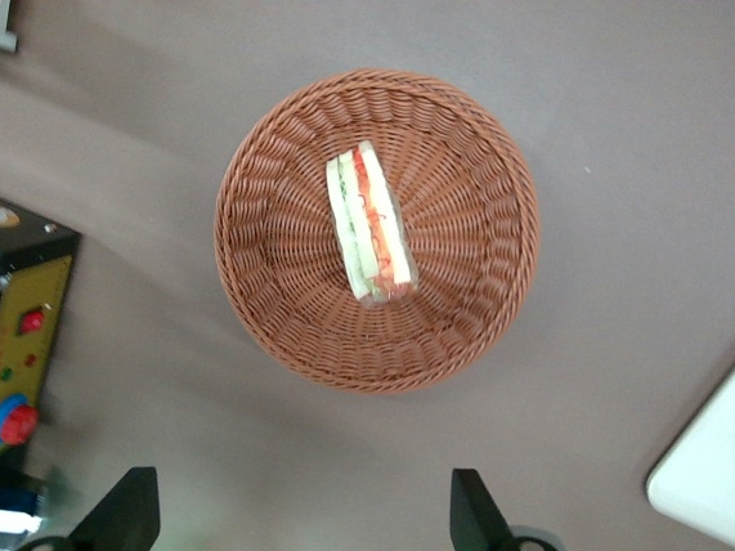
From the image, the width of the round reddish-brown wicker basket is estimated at 29.1 cm.
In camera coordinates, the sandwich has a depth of 40.5 cm.
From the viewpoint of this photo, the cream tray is 54.4 cm away.
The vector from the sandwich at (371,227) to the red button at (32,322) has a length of 35.4 cm.
